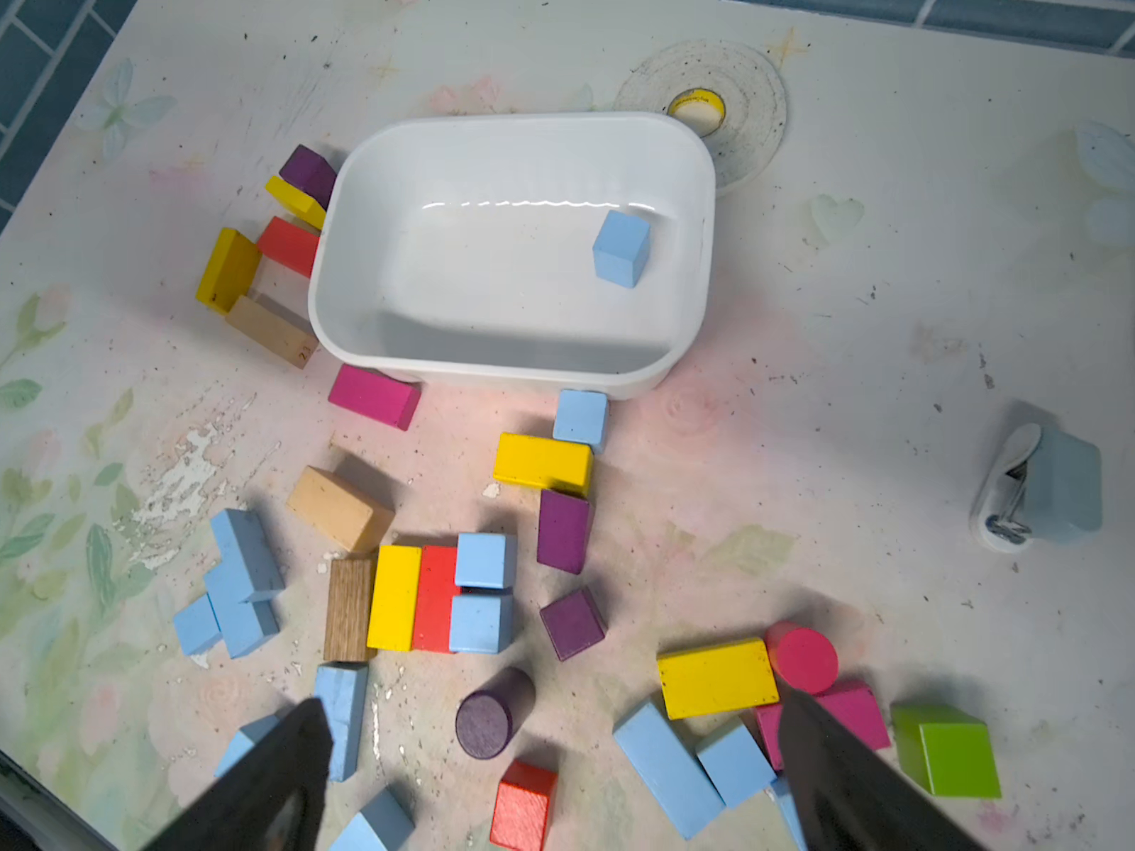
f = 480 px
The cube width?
4 centimeters

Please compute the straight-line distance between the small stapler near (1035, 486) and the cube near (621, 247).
25 centimeters

